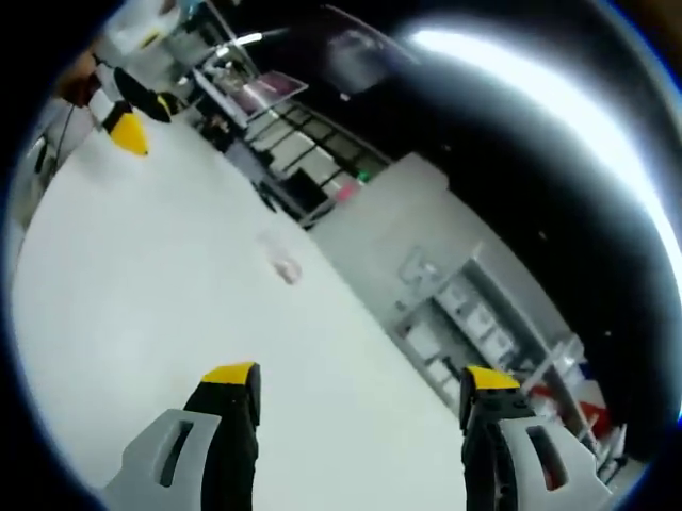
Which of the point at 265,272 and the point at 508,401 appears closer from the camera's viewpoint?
the point at 508,401

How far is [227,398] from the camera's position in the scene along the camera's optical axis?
68 millimetres

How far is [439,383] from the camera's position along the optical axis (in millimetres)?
2025

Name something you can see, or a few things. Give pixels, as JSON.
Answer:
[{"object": "tilted tabletop", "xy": [160, 297]}]

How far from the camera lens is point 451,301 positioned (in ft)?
7.302

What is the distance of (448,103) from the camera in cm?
199.5

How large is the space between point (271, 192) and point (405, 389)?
7.644 feet

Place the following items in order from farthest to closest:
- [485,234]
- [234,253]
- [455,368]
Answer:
[485,234] → [455,368] → [234,253]

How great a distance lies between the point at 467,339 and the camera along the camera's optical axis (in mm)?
2465

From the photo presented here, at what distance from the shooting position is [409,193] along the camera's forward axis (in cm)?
298.2

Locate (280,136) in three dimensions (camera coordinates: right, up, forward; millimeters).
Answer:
(-1684, 2911, 4348)

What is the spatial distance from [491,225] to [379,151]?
2.331 meters

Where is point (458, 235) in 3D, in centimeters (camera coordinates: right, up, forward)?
(141.6, 39.6, 285.1)

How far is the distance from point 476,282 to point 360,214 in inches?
68.83

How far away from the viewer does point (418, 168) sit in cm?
303.3

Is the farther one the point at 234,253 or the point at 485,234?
the point at 485,234

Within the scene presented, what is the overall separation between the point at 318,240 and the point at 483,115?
2.593m

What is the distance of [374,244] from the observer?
117.57 inches
